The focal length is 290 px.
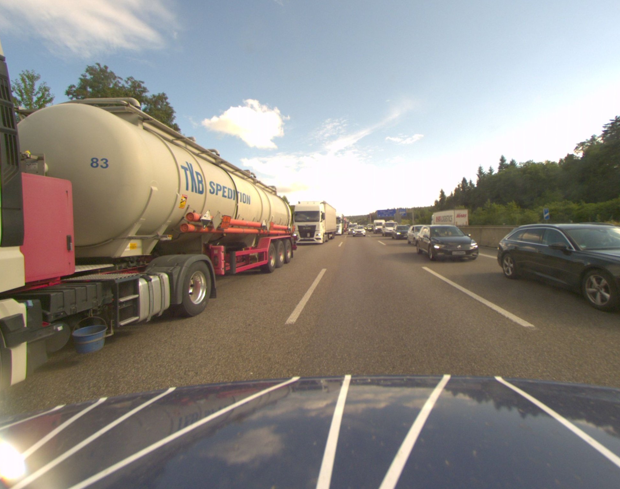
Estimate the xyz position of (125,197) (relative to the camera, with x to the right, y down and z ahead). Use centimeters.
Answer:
(-250, -67, 443)

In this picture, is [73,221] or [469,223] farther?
[469,223]

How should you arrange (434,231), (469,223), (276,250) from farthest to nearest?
(469,223) > (434,231) > (276,250)

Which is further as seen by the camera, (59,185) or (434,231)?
(434,231)

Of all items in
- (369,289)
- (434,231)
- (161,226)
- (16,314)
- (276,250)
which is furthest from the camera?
(434,231)

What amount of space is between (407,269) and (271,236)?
5.15 metres

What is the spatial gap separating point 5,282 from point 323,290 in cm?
586

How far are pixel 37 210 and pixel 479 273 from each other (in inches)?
398

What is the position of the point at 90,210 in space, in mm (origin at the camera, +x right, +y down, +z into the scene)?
(-2866, -469, 4348)

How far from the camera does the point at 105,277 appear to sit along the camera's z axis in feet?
15.7

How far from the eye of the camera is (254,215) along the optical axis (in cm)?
931

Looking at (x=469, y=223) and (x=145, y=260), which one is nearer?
(x=145, y=260)

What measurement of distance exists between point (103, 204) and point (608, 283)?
25.0ft

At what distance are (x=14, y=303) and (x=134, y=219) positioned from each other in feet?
6.34

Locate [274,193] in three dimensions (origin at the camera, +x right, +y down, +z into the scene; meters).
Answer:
(-1.43, -2.31, 13.28)

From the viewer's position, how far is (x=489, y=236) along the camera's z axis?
650 inches

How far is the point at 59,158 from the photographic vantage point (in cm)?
429

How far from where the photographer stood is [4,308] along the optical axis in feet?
9.22

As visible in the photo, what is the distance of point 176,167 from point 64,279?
264 centimetres

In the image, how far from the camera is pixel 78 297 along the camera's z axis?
4095 millimetres

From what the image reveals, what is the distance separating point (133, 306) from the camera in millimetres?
4287

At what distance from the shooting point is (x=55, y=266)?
11.7ft

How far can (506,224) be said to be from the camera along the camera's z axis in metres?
51.5
